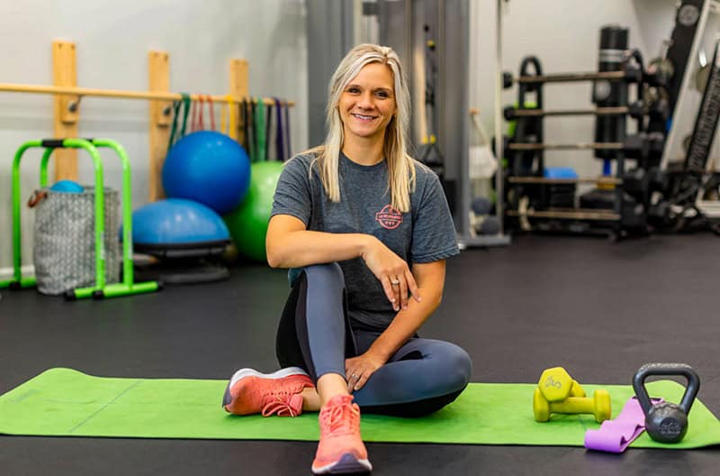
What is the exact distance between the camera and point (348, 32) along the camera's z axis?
5711 millimetres

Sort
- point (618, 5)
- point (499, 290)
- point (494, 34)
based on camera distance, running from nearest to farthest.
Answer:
point (499, 290), point (494, 34), point (618, 5)

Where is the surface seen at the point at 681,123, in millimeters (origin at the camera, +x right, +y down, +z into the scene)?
(2736, -976, 7559)

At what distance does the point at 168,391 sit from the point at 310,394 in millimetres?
454

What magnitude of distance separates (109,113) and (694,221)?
5142mm

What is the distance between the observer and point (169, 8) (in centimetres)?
523

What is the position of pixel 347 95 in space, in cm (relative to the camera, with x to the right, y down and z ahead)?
(-3, -33, 205)

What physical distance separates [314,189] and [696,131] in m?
5.98

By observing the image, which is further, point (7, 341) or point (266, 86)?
point (266, 86)

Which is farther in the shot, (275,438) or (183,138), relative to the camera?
(183,138)

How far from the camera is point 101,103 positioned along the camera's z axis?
191 inches

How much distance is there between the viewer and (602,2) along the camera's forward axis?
9234mm

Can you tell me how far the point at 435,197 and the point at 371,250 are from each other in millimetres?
336

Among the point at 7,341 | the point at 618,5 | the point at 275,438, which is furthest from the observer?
the point at 618,5

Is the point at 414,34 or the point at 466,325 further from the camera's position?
the point at 414,34

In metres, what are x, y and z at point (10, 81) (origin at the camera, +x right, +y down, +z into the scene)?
(-1.71, -0.76, 4.34)

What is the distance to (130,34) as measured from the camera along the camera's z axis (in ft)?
16.3

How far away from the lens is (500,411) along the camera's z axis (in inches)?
84.1

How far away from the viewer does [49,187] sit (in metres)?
4.21

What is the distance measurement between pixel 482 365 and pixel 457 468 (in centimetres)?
94

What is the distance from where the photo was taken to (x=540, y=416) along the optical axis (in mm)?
2045

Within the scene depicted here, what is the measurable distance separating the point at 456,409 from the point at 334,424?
52 centimetres

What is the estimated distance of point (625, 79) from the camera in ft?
21.6
